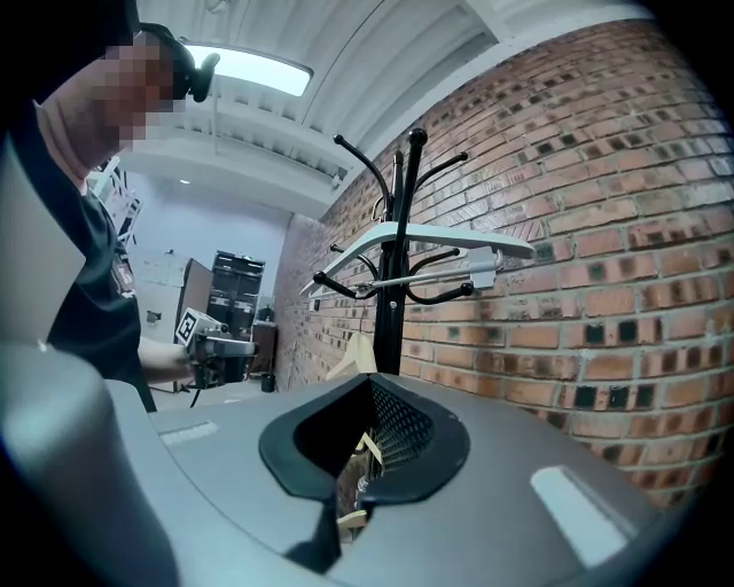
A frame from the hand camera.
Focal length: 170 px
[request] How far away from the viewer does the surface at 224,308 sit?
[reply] About 11.0 feet
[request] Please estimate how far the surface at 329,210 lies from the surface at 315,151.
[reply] About 2.0 feet
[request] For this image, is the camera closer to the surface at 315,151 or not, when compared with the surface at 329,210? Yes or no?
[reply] Yes
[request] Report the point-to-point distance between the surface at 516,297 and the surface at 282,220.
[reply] About 15.9 feet
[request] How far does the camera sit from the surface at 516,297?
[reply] About 1.1 feet
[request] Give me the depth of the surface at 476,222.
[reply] About 1.5 feet
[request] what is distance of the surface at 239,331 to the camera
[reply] About 11.6 feet
